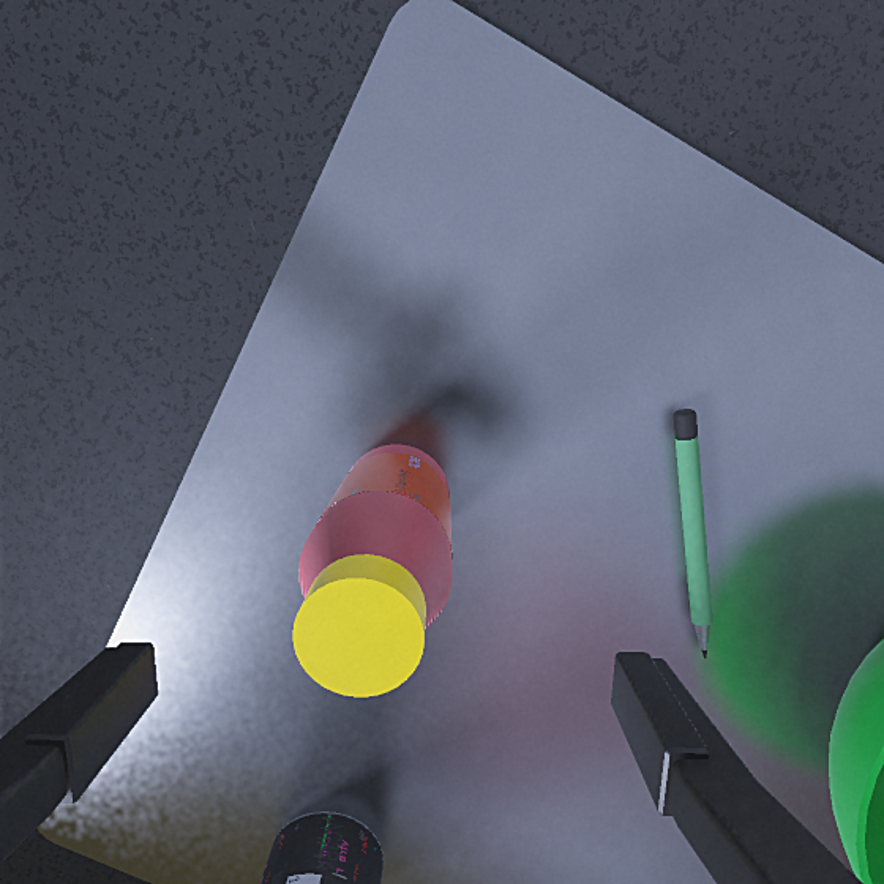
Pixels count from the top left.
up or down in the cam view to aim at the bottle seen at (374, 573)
up
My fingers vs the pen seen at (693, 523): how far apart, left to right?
right 11 cm
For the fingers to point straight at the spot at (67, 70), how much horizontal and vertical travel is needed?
left 12 cm / up 16 cm
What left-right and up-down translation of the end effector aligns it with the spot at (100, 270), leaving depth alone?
left 12 cm / up 9 cm
